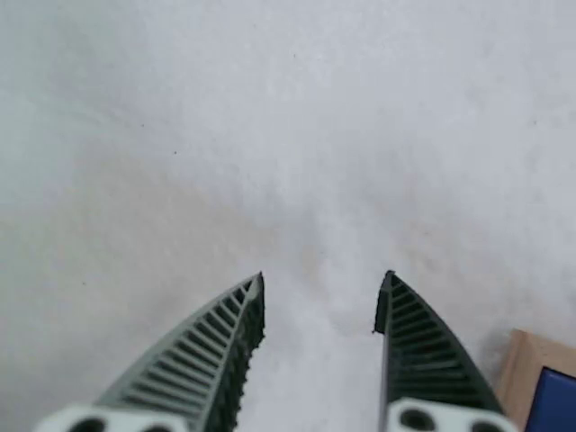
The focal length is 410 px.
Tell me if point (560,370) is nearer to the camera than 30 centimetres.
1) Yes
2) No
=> 1) Yes
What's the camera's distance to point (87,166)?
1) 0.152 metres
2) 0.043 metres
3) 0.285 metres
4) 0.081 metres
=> 1) 0.152 metres
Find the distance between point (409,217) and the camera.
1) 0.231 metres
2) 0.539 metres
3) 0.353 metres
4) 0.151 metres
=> 4) 0.151 metres
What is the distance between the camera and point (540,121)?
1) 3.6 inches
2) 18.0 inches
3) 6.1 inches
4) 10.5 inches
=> 3) 6.1 inches
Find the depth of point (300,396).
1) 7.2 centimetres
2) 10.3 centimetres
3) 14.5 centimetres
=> 3) 14.5 centimetres
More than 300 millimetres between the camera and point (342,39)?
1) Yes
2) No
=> 2) No
